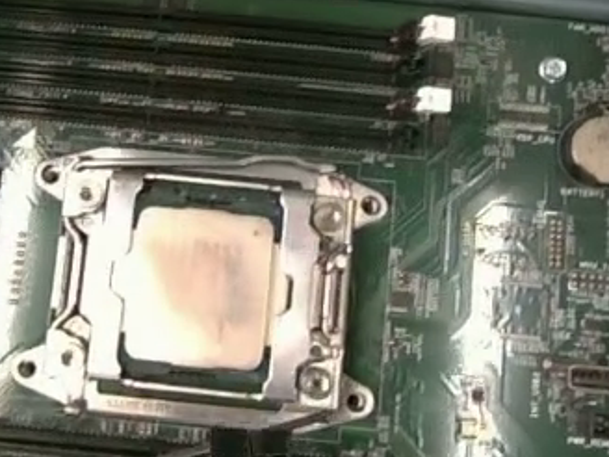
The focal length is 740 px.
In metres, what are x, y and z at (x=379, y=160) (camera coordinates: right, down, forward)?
(0.022, -0.020, 0.222)

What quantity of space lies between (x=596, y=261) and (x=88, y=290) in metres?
0.147

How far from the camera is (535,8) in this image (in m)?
0.228

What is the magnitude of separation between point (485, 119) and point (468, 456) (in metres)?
0.097

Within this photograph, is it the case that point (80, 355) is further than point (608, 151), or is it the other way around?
point (608, 151)

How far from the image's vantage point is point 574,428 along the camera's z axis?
22.4cm

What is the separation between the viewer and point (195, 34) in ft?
0.706

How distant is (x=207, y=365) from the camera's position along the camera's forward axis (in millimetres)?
203

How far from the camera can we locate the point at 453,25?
208mm

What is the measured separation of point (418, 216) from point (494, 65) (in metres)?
0.052

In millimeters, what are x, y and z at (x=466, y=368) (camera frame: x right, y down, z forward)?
(45, 40, 221)

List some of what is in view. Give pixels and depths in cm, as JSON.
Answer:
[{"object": "cpu cover", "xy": [331, 281], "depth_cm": 21.1}]

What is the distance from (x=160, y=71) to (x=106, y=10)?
25 mm

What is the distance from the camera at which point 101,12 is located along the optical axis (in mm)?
211

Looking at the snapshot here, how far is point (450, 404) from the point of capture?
22.0 centimetres

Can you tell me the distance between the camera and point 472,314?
22.2 centimetres

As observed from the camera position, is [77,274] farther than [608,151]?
No
